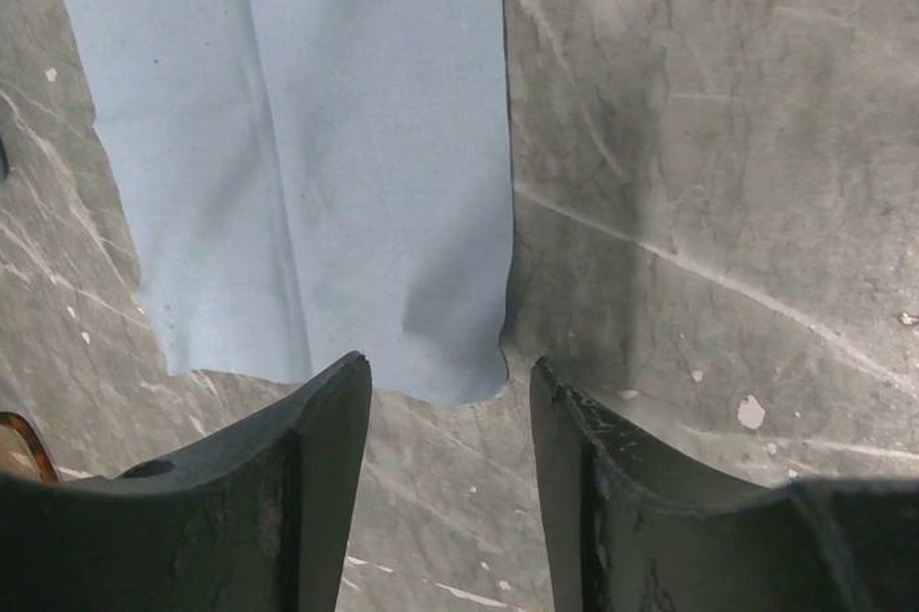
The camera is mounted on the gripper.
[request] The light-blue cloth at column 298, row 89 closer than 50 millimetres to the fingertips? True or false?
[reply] False.
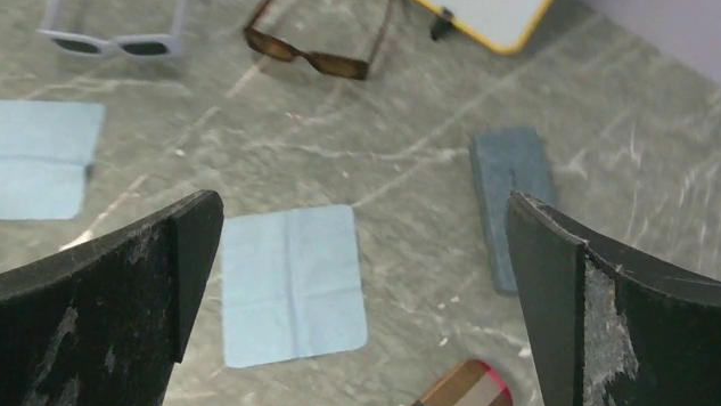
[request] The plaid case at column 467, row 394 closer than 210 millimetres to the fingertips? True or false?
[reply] False.
